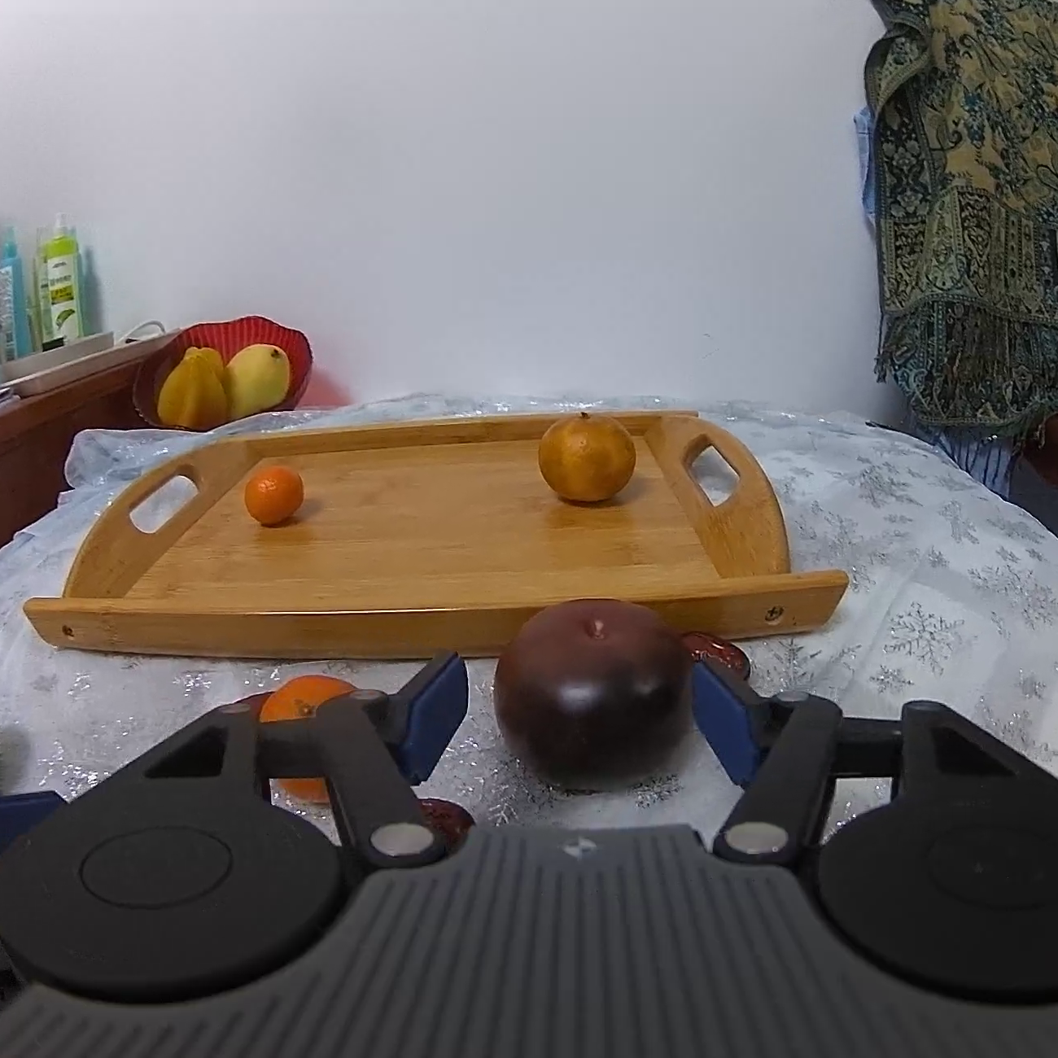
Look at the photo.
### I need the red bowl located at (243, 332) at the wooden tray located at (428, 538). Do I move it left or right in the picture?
right

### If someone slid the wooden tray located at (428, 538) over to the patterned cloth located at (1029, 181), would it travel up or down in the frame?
up

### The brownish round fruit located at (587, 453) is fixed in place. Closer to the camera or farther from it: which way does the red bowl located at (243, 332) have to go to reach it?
closer

